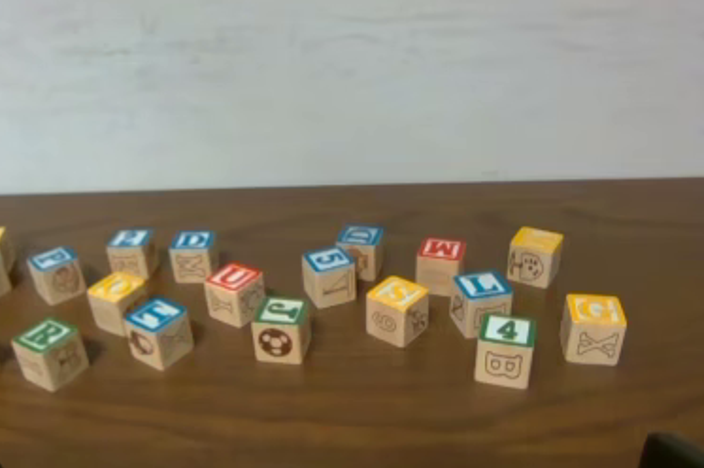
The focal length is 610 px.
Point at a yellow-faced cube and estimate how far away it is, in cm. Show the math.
Pixel: (535, 248)
Edge pixels: (528, 283), (539, 231)
Span in pixels = √((539 − 528)² + (283 − 231)²) = 53 px
Actual span ≈ 3.8 cm
Depth = focal length × actual span / span in pixels = 610 × 3.8 / 53 = 43.7 cm
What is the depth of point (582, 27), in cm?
52.6
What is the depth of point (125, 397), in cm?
36.8
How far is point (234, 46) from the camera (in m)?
0.560
